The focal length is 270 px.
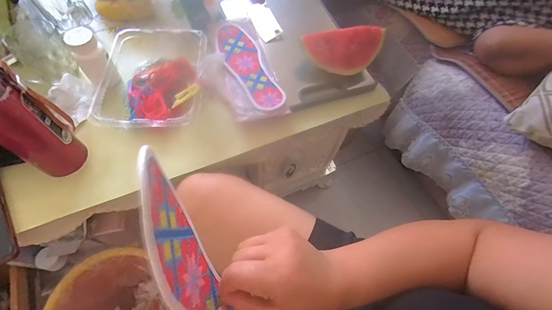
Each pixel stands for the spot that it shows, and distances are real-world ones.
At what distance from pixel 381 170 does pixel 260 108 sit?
0.78m

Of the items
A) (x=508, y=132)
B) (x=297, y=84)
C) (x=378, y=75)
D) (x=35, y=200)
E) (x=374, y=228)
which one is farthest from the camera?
(x=374, y=228)

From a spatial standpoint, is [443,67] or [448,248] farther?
[443,67]

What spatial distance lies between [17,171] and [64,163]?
9.2 cm

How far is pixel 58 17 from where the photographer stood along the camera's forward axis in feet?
1.98

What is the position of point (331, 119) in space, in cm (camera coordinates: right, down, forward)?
(10.7, -6.9, 51.9)

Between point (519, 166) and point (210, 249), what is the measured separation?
0.70m

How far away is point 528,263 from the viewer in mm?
233

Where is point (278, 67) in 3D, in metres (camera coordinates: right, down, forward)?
(0.005, -0.187, 0.578)

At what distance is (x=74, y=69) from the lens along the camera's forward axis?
0.51 m

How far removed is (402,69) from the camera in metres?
0.91

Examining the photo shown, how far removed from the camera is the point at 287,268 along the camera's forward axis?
222 millimetres

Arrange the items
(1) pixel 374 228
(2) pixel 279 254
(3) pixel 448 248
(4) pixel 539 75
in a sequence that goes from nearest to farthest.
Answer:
(2) pixel 279 254
(3) pixel 448 248
(4) pixel 539 75
(1) pixel 374 228

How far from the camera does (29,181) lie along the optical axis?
430mm

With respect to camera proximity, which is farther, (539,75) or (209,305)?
(539,75)

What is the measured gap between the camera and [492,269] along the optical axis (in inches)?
9.88

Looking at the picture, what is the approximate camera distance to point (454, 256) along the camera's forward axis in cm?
27.7

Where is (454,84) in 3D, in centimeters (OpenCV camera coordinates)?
(46.4, -18.3, 70.5)

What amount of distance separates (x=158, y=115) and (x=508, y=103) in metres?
0.79

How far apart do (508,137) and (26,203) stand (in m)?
0.96

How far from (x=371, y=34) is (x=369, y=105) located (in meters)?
0.13

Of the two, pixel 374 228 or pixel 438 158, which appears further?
pixel 374 228

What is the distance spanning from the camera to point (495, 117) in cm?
65.2
